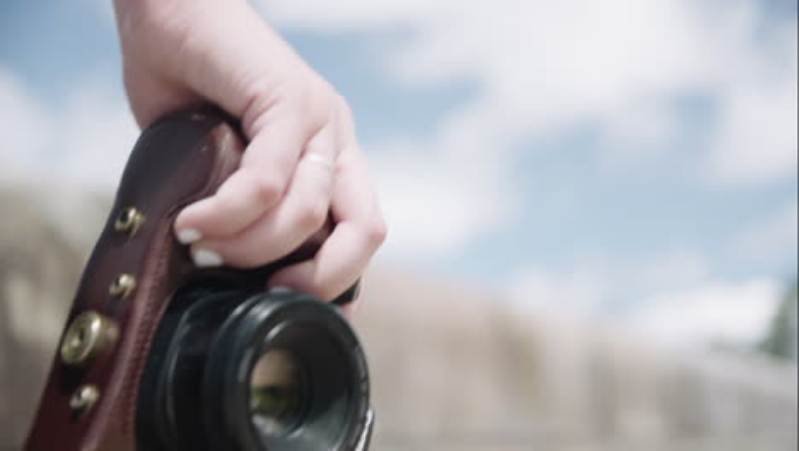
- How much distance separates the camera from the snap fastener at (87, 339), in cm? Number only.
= 47.3
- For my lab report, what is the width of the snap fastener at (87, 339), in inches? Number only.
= 0.5
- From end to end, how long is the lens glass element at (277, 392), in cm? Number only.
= 2.6
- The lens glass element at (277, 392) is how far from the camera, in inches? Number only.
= 19.3
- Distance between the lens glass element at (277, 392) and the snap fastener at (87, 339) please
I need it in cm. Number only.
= 6.0
